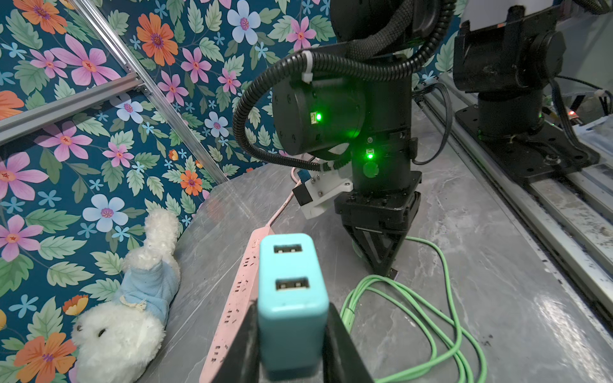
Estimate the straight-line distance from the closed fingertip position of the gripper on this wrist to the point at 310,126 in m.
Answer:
0.113

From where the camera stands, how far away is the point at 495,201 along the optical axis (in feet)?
0.873

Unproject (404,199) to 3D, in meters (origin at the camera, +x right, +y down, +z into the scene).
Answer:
(0.103, 0.006, 0.203)

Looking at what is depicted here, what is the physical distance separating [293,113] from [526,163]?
31.2cm

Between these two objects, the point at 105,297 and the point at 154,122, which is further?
the point at 154,122

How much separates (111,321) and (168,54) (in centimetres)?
64.4

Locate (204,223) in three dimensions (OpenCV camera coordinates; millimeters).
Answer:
(-277, 88, 645)

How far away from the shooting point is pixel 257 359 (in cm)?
7.5

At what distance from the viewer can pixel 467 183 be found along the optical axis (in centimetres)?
30.3

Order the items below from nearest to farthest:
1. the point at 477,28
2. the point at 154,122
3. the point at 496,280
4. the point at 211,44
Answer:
the point at 496,280, the point at 477,28, the point at 211,44, the point at 154,122

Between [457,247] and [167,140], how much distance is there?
79.6cm

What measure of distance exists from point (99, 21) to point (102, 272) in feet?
2.048

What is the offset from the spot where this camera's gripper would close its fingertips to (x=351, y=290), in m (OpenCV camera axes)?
(0.072, 0.069, 0.182)

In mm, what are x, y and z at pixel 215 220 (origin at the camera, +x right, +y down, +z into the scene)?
(-235, 75, 624)

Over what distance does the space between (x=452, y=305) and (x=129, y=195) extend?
2.310 ft

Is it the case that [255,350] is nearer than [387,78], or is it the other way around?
[255,350]

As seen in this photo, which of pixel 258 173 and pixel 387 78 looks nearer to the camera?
pixel 387 78

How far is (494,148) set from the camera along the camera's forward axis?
1.008 ft

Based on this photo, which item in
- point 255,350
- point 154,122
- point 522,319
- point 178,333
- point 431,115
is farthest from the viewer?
point 154,122

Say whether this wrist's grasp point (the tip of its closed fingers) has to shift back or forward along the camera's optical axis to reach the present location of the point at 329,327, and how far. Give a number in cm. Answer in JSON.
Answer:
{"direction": "back", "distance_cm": 1.8}

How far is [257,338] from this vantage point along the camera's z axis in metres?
0.077

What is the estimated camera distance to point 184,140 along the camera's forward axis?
0.755 m

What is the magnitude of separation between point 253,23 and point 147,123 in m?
0.420

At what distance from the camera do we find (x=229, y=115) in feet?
2.300

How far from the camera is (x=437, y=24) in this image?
0.143 m

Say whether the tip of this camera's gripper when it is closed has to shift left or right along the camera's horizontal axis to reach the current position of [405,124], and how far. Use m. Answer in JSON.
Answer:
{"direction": "right", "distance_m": 0.095}

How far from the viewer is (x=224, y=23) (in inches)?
22.08
